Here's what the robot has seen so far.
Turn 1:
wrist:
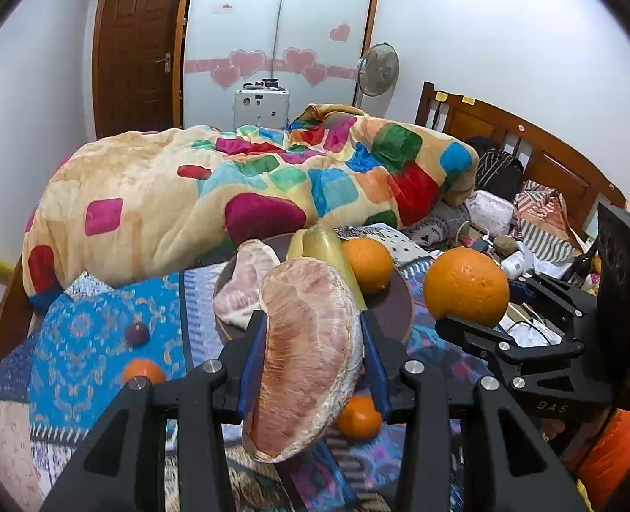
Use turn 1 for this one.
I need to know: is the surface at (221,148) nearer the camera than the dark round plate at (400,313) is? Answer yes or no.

No

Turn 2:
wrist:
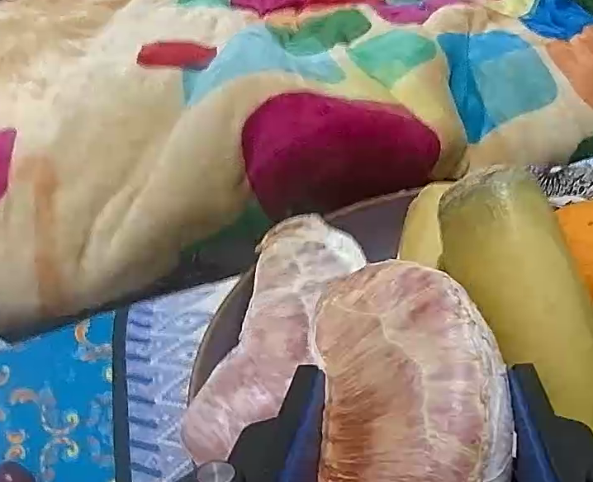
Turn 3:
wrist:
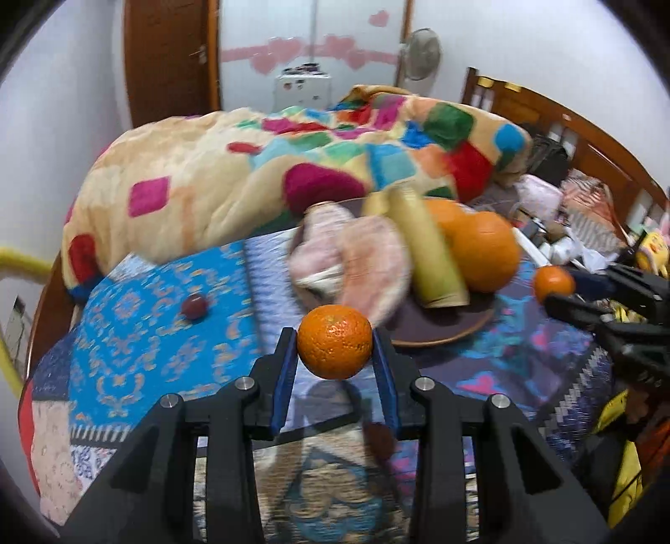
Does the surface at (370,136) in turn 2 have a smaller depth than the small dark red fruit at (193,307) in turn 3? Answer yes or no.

No

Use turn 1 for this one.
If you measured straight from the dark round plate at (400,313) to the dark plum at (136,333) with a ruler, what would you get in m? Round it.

0.25 meters

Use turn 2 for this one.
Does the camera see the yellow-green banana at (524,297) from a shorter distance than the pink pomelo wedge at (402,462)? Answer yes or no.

No

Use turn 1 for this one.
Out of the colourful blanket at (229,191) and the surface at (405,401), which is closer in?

The surface at (405,401)

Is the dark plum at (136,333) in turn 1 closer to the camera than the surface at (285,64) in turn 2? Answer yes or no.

Yes

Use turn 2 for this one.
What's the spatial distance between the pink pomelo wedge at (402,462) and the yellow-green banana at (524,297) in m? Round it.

0.06 meters

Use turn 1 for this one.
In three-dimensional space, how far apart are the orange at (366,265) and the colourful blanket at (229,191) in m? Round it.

0.30 meters

